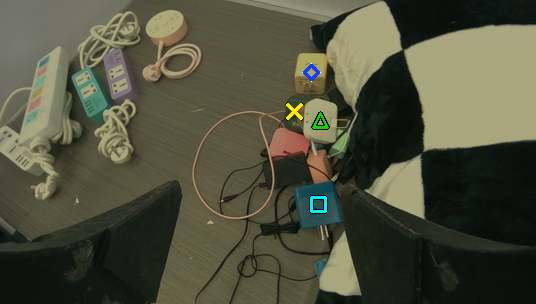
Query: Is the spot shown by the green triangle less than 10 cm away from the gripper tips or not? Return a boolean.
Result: false
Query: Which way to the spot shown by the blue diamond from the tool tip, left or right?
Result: right
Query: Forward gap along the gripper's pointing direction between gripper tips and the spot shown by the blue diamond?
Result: approximately 35.2 cm
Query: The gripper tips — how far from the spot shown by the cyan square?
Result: approximately 25.0 cm
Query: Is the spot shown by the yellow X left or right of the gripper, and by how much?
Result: right 5.3 cm
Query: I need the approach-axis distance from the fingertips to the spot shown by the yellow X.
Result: approximately 26.8 cm
